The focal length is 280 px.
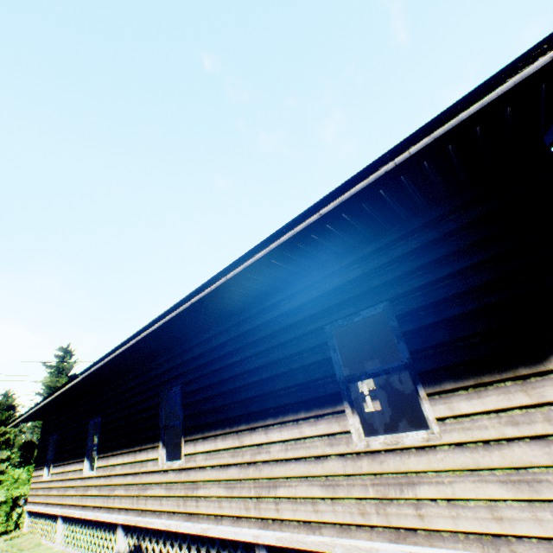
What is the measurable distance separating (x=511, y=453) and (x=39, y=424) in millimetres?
90008

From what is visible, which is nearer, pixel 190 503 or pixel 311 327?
pixel 311 327

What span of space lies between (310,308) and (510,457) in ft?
8.93

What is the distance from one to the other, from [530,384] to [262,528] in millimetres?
4030

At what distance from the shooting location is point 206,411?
554cm

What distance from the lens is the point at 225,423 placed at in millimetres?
5098

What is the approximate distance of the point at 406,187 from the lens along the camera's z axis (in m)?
3.13

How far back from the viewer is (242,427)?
15.8 ft

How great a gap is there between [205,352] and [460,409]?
4.71 meters

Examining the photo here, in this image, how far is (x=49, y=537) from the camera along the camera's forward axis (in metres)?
10.7

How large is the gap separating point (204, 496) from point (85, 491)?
6.33 meters

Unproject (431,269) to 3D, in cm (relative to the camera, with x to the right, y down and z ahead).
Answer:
(187, -9, 334)

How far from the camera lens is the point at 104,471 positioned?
8.02 metres

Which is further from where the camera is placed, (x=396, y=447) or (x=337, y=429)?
(x=337, y=429)

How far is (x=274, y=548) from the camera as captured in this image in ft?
13.1

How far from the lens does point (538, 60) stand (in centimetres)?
203

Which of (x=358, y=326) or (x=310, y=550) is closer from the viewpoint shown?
(x=310, y=550)

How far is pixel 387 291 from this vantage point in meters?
3.64

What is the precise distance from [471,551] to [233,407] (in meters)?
3.60

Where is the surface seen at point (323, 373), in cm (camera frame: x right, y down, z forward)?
(68, 140, 399)

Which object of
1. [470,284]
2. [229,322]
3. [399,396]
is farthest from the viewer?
[399,396]

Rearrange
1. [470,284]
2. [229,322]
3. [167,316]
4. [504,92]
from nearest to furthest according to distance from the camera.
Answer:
[504,92], [470,284], [167,316], [229,322]

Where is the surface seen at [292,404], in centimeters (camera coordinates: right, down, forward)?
(24, 196, 422)
